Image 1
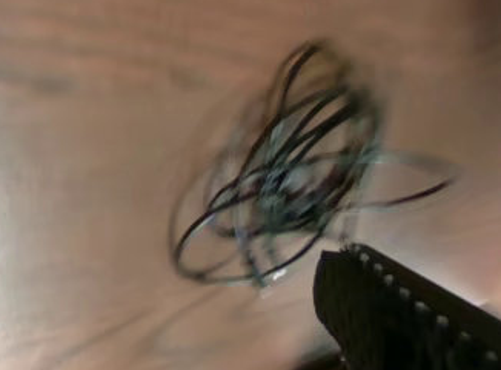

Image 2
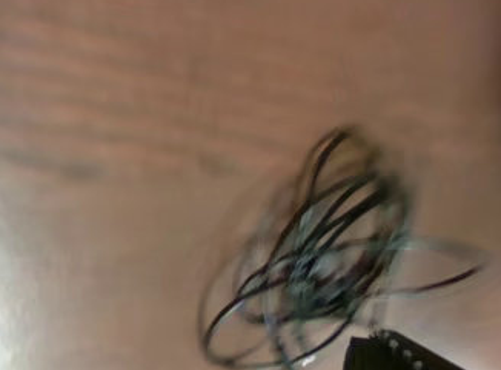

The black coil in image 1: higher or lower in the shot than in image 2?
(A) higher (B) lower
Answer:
A
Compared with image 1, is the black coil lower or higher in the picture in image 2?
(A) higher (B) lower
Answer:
B
